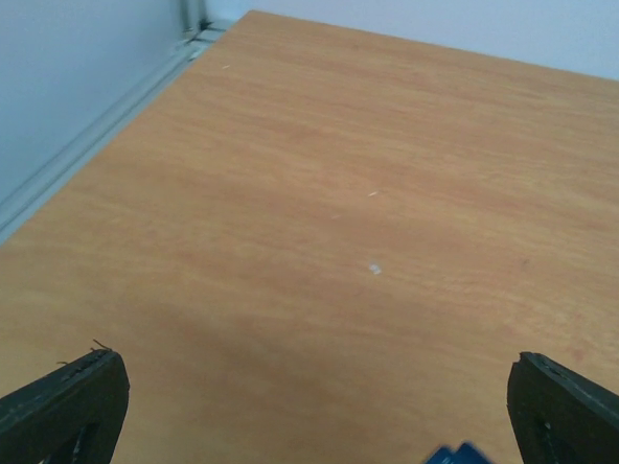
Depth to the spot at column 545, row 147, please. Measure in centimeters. Maybe 31.5cm.
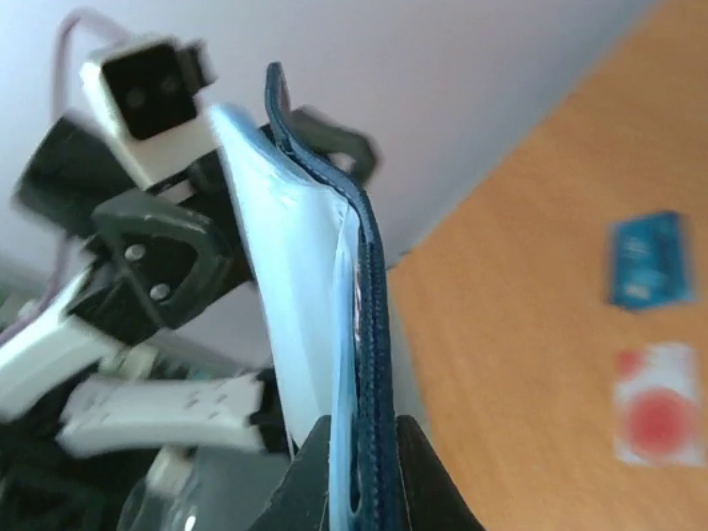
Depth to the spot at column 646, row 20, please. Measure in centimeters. Maybe 55.5cm.
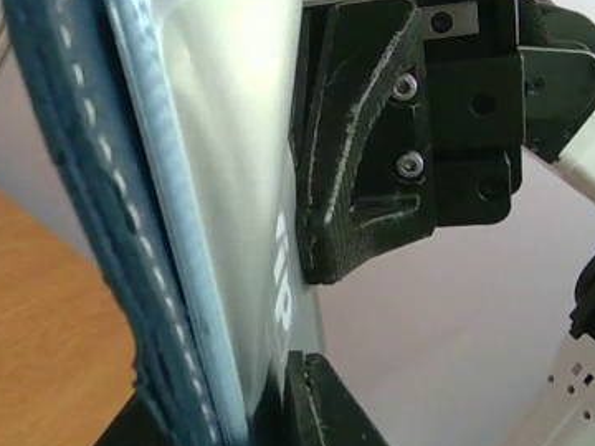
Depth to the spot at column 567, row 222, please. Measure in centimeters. Maybe 77.3cm.
